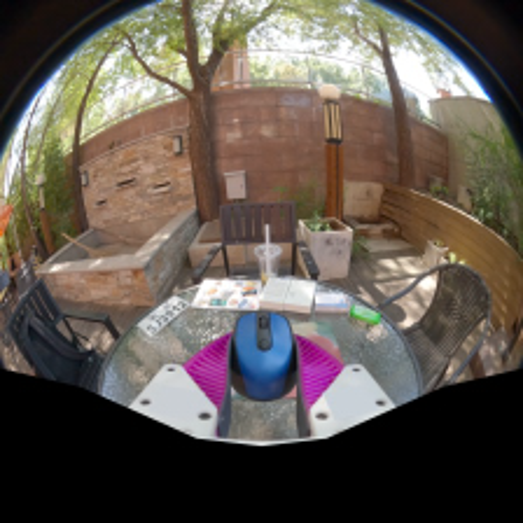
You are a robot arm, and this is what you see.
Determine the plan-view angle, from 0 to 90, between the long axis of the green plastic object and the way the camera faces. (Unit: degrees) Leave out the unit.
52

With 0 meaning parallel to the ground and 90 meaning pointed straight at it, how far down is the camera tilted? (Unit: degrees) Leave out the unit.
29

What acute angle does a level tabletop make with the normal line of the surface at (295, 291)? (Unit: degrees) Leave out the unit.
89

